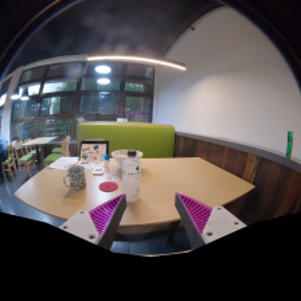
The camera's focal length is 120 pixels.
[INFO] camera-to-mug at x=76, y=176 distance: 398 mm
[INFO] the small red-topped dish at x=108, y=187 camera distance: 481 mm
[INFO] spatial distance the mug at x=76, y=176 to the small red-topped dish at x=108, y=187: 153 mm
[INFO] the tall pale bottle at x=132, y=175 distance from lens: 381 mm
[INFO] range the tall pale bottle at x=132, y=175 to the open laptop at x=93, y=151: 615 mm
[INFO] the desk at x=188, y=181 z distance from camera: 591 mm
[INFO] the spot at x=211, y=179–the desk at x=188, y=181 distance: 165 mm
[INFO] farther from camera (the open laptop at x=93, y=151 vs the spot at x=51, y=155): the spot at x=51, y=155
